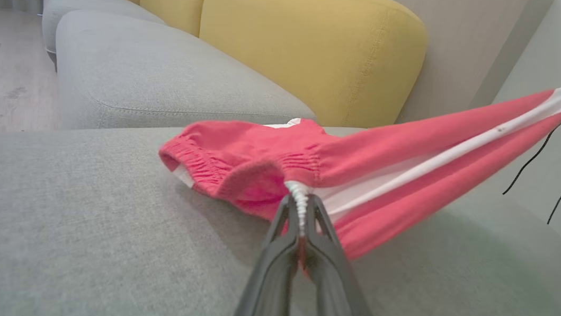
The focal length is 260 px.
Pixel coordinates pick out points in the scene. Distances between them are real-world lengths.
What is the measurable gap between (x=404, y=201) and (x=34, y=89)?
5.138ft

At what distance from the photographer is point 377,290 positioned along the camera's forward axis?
176 millimetres

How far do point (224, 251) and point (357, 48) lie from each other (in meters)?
0.70

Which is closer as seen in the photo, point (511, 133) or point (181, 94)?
point (511, 133)

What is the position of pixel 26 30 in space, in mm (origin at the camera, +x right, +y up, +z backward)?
(-1812, 912, -1958)

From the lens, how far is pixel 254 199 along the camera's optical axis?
0.551 ft

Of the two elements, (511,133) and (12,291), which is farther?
(511,133)

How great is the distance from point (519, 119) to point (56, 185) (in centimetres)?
32.0

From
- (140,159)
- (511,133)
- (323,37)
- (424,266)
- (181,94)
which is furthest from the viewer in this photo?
(323,37)

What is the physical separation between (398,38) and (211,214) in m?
0.73

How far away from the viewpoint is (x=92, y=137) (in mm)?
277

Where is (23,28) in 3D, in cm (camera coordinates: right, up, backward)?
(-185.3, 93.3, -197.6)

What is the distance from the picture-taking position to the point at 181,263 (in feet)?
0.52

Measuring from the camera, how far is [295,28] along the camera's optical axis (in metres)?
0.90

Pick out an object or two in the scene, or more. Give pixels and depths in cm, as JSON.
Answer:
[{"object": "garment", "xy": [384, 166], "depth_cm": 13.7}]

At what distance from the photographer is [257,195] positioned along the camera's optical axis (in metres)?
0.16

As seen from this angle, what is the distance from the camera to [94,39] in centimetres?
73.5

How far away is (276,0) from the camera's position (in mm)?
977
